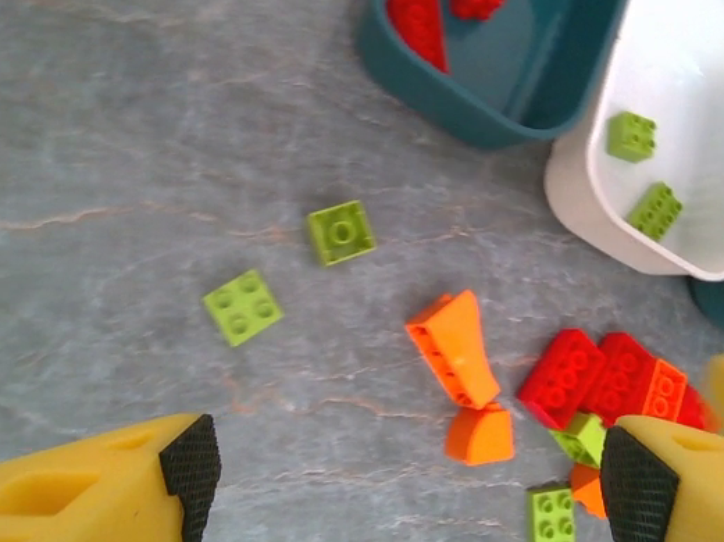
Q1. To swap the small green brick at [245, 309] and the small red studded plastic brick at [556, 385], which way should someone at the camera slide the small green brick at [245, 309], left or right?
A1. right

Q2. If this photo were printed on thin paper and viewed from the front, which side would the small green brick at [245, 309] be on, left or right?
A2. left

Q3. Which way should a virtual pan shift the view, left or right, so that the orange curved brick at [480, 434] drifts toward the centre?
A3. right

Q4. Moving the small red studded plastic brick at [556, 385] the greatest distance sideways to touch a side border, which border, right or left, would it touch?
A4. left

